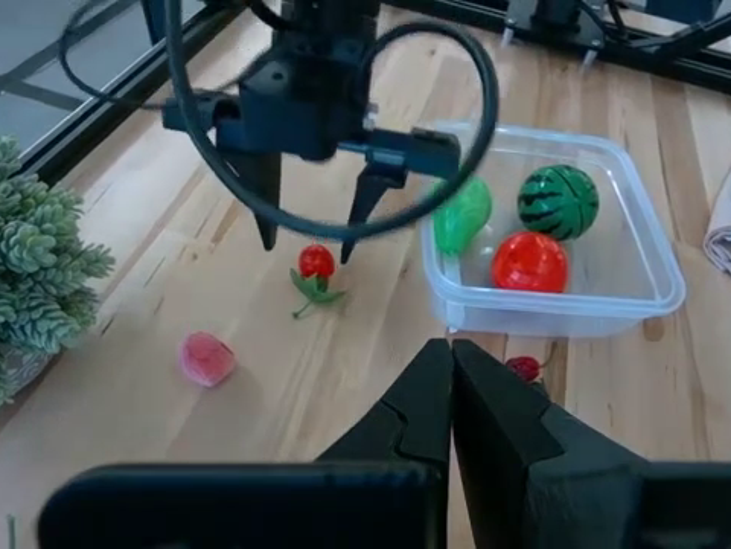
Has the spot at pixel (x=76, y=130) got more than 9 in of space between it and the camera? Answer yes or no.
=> Yes
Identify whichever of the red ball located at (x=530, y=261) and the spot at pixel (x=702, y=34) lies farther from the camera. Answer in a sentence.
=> Given the red ball located at (x=530, y=261) and the spot at pixel (x=702, y=34), the farther one from the lens is the spot at pixel (x=702, y=34).
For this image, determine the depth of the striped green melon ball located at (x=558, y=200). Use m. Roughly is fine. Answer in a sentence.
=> In camera coordinates, the striped green melon ball located at (x=558, y=200) has a depth of 0.35 m.
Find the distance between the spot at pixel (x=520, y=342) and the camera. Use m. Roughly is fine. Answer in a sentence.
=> The range from the camera to the spot at pixel (x=520, y=342) is 0.34 m.
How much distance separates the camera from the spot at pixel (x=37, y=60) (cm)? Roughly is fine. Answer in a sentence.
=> In this image, the depth of the spot at pixel (x=37, y=60) is roughly 214 cm.
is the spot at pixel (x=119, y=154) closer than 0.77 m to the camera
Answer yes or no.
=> Yes
